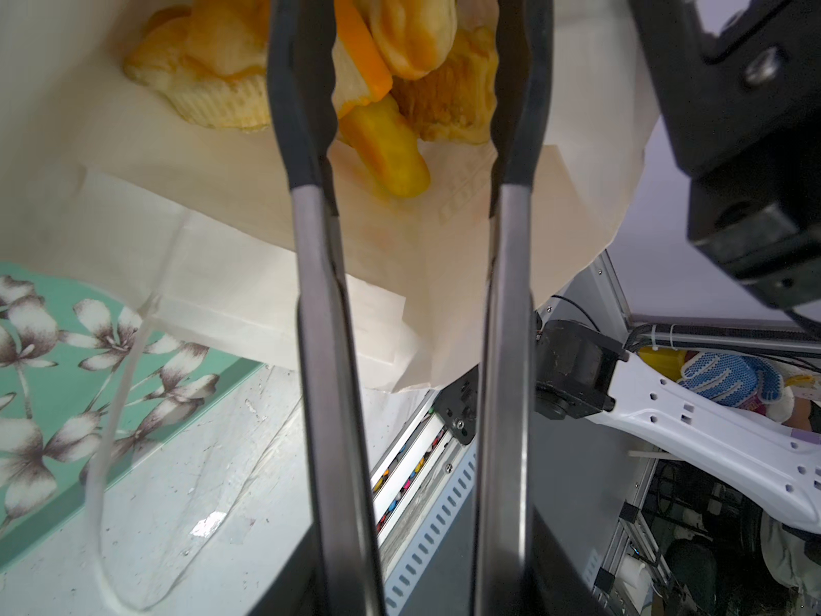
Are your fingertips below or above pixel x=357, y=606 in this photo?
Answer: above
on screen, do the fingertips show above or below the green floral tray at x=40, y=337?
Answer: below
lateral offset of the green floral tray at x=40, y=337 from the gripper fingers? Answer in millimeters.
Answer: 229 mm left
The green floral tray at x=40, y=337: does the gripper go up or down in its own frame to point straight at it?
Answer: down
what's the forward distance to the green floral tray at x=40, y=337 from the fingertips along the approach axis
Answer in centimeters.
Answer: about 11.7 cm
